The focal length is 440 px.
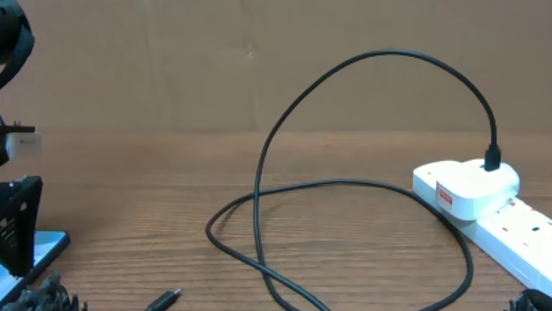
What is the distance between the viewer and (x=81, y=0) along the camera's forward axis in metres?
0.63

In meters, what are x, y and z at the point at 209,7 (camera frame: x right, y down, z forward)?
(-0.088, -0.199, 0.592)

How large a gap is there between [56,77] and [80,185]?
0.23m

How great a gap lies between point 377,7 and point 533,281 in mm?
368

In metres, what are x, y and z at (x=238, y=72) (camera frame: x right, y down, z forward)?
(-0.052, -0.117, 0.622)

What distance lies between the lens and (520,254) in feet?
1.07

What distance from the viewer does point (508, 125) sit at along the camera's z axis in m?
0.57

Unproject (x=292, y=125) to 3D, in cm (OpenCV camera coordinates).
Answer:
(2.5, -4.4, 63.9)

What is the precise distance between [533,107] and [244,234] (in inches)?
16.34

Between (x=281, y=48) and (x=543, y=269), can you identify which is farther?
(x=281, y=48)

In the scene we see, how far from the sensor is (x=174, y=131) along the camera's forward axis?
681 millimetres

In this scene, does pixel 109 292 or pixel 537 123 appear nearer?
pixel 109 292

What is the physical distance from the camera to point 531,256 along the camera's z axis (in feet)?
1.06

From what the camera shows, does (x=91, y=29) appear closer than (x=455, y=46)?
No

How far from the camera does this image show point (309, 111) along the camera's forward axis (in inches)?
24.57

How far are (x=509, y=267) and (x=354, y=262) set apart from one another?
125 millimetres

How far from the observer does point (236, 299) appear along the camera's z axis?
1.156 feet

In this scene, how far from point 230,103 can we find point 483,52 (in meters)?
0.35

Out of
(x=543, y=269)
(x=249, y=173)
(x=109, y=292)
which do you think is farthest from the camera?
(x=249, y=173)

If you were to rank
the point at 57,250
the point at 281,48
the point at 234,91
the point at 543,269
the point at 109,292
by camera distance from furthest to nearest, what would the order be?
the point at 234,91 → the point at 281,48 → the point at 57,250 → the point at 109,292 → the point at 543,269

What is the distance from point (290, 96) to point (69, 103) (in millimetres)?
355

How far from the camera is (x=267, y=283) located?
1.186ft

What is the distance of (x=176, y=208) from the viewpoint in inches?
19.01
